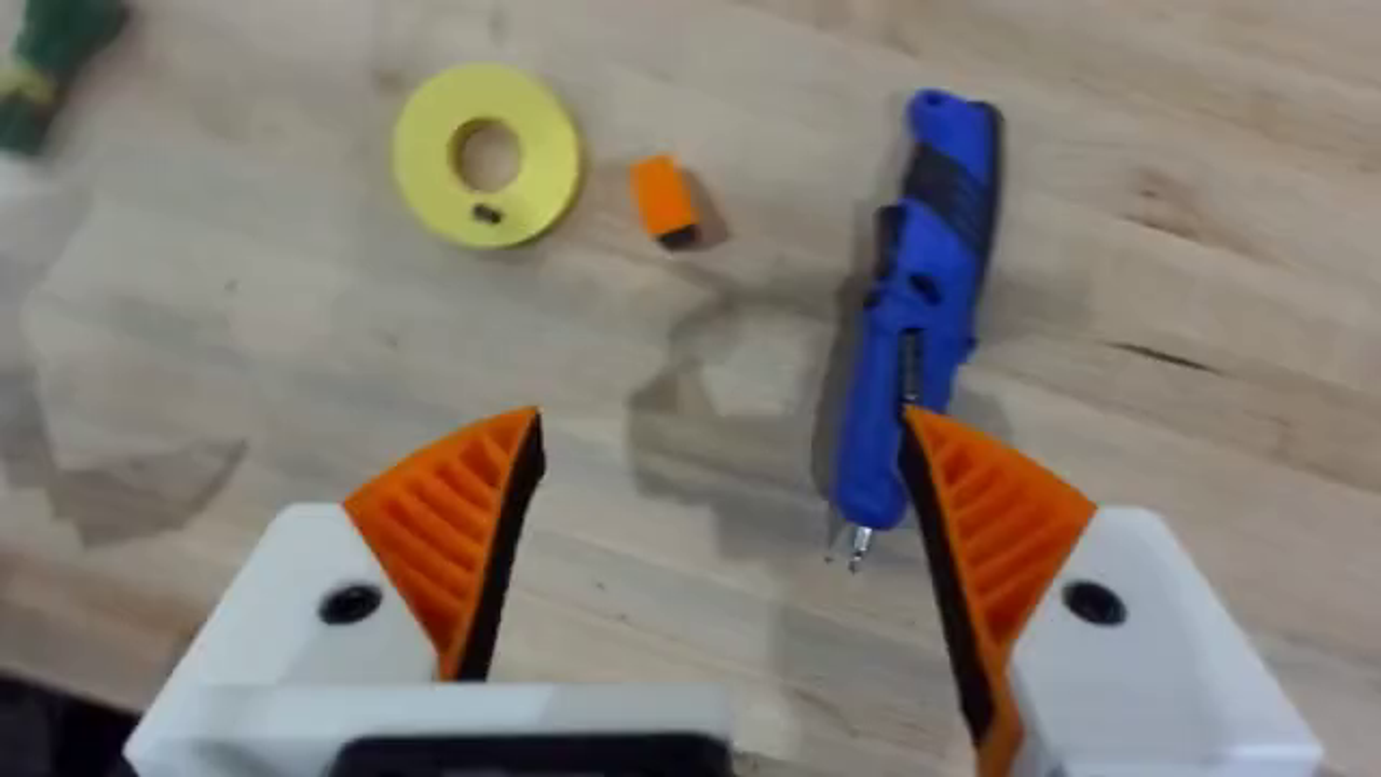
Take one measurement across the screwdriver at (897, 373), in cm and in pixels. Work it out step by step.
Actual size ≈ 20.3 cm
Edge pixels: (854, 528), (975, 102)
Apparent size = √((975 − 854)² + (528 − 102)²) = 443 px
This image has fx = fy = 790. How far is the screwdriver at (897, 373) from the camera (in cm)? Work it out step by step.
Depth = focal length × actual size ÷ apparent size = 790 × 20.3 ÷ 443 = 36.2 cm
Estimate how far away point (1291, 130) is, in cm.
38.6
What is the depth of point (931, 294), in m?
0.360
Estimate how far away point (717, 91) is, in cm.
39.0
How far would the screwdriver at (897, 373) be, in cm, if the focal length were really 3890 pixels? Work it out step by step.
Depth = focal length × actual size ÷ apparent size = 3890 × 20.3 ÷ 443 = 178.3 cm
